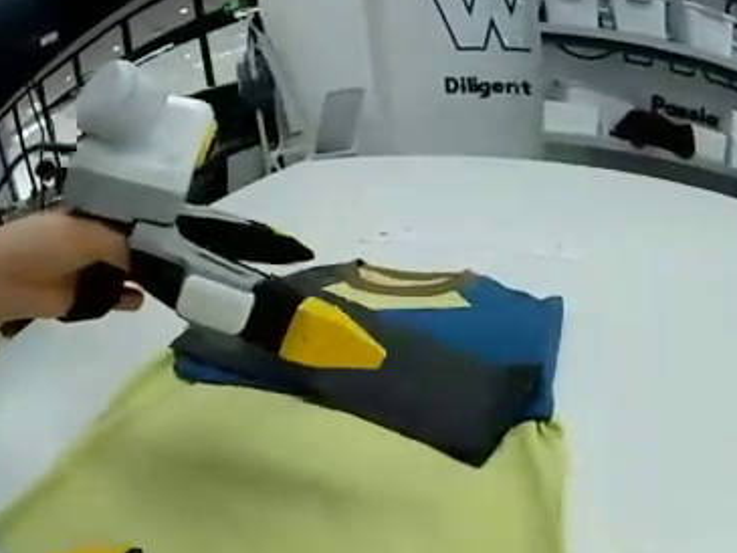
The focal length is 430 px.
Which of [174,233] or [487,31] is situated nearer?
[174,233]

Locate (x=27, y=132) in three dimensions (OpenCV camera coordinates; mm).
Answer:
(-4665, -2364, 4337)

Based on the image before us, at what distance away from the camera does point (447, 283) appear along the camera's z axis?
417 mm

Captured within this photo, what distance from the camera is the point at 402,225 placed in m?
0.602

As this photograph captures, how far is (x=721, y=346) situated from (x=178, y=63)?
14.039ft

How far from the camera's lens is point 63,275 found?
17.3 centimetres

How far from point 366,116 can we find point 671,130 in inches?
71.84

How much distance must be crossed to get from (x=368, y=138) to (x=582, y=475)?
2764mm

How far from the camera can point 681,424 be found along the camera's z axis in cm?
22.1

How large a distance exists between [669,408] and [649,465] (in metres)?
0.061

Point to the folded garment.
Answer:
[386,356]

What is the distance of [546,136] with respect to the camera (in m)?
1.843

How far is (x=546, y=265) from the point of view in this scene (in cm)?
45.1

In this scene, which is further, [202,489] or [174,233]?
[202,489]

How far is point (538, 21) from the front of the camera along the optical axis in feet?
5.296

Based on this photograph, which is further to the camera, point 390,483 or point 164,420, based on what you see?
point 164,420

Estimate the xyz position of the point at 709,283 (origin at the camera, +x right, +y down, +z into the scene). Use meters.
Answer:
(0.408, -0.017, 0.394)

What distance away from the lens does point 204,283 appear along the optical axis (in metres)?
0.175
